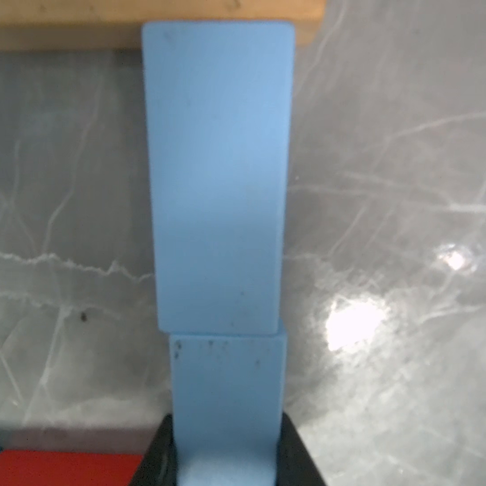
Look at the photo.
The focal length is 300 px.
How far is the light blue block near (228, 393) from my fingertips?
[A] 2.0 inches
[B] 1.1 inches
[B] 1.1 inches
